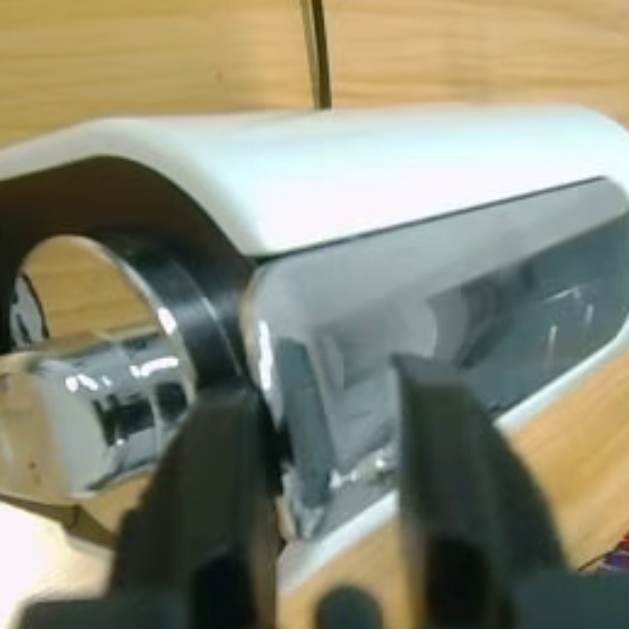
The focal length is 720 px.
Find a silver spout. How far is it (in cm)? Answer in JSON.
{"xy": [52, 422], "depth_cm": 12.6}
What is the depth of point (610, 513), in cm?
90.5
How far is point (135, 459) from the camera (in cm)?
13.1
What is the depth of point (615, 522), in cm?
92.0
